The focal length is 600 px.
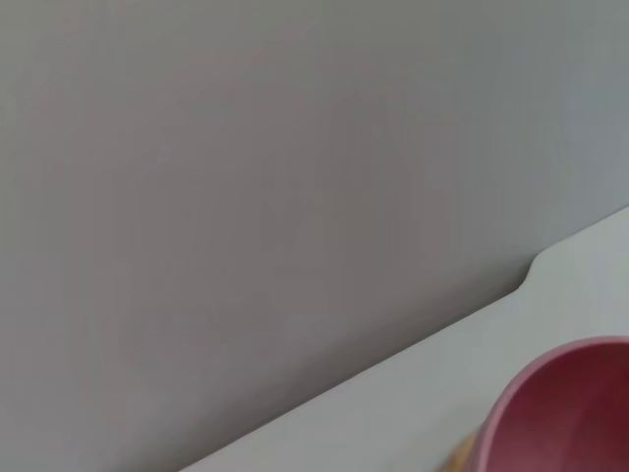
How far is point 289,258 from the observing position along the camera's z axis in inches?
15.23

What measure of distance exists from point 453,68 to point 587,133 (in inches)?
6.58

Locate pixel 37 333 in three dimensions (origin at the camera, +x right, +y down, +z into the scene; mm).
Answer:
(-142, 50, 318)

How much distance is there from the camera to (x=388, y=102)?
1.206 feet

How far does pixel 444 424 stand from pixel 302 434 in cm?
9.4

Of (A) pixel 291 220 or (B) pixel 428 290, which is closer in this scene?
(A) pixel 291 220

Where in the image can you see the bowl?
(565, 414)

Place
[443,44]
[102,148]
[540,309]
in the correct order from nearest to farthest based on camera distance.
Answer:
[102,148]
[443,44]
[540,309]

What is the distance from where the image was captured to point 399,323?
48.0 cm

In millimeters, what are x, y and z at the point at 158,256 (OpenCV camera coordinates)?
(-83, 10, 334)

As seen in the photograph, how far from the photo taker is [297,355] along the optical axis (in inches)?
17.18

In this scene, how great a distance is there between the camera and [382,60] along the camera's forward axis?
13.78 inches

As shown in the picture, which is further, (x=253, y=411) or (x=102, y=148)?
(x=253, y=411)

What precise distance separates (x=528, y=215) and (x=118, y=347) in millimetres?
336

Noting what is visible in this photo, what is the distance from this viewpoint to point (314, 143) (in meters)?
0.35

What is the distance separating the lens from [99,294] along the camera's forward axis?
327mm

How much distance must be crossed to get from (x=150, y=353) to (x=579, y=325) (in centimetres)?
30.5

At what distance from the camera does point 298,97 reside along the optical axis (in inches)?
13.09
